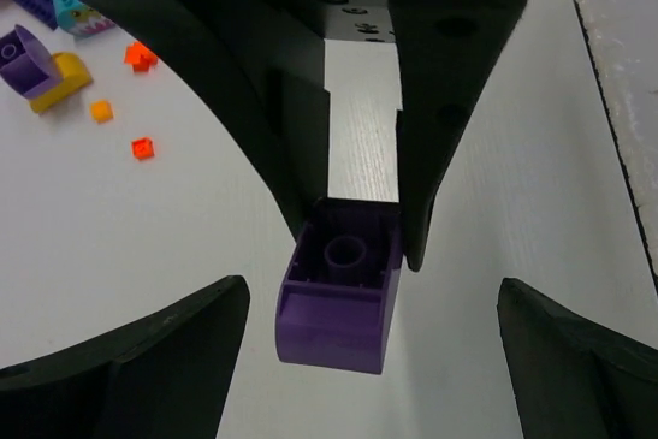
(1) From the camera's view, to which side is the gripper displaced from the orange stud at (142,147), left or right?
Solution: right
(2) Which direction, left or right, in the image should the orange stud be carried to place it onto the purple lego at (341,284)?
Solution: right
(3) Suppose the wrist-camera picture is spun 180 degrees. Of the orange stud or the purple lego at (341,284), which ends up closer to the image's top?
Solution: the purple lego
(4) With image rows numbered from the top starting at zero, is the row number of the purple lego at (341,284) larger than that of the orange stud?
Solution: yes
